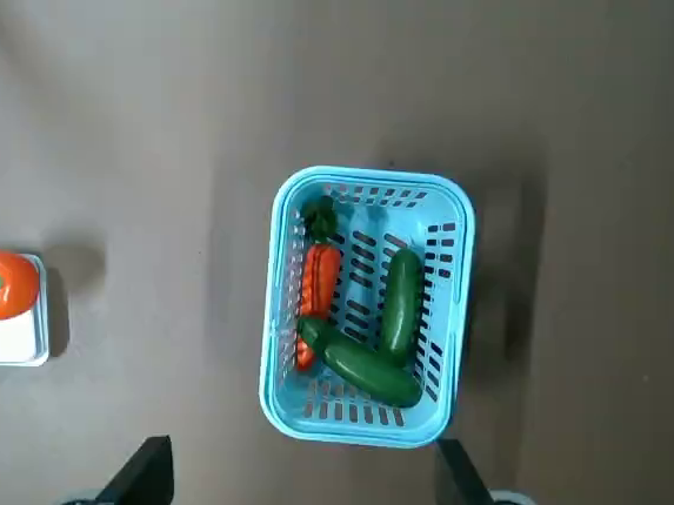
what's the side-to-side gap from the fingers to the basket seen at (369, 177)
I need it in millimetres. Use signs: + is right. 44
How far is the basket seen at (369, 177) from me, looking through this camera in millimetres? 442
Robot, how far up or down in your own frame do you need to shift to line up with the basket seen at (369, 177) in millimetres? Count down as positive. -123
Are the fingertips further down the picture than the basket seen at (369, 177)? yes
